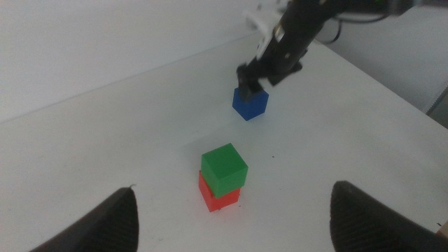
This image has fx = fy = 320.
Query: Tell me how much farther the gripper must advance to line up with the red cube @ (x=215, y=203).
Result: It's 311 millimeters.
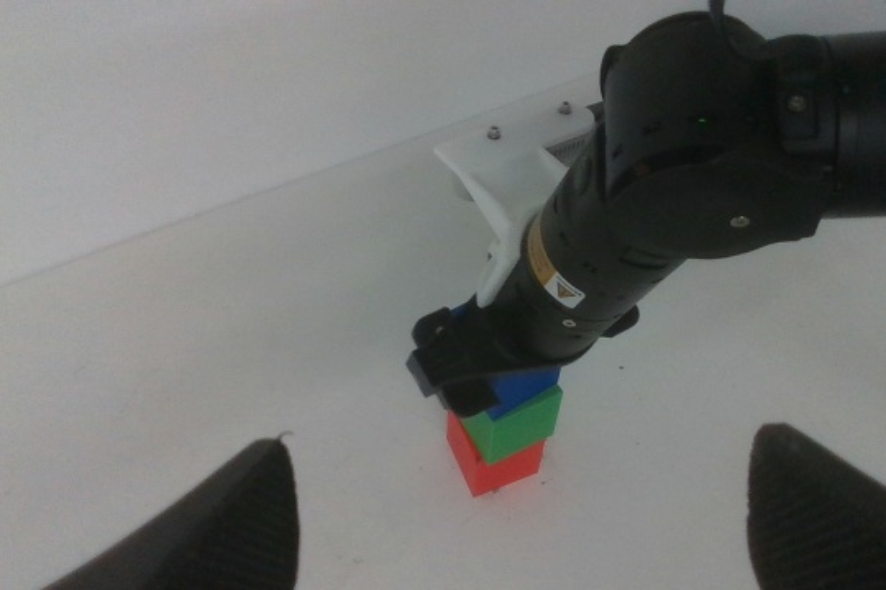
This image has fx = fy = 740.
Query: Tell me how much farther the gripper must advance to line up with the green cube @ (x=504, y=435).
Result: It's 288 millimeters.
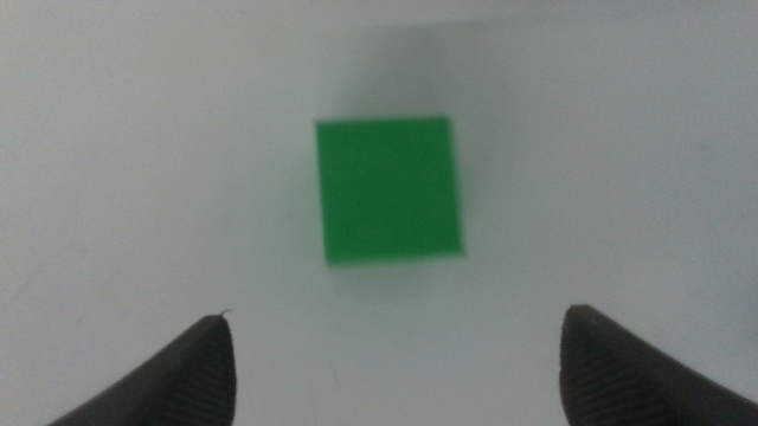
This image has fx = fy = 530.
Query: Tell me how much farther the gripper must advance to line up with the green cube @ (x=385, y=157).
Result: It's 88 millimeters.
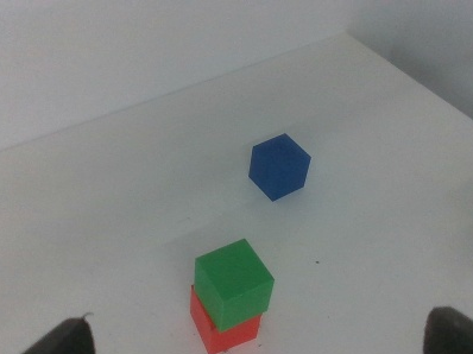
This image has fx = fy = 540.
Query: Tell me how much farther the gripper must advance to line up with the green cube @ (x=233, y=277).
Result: It's 295 millimeters.
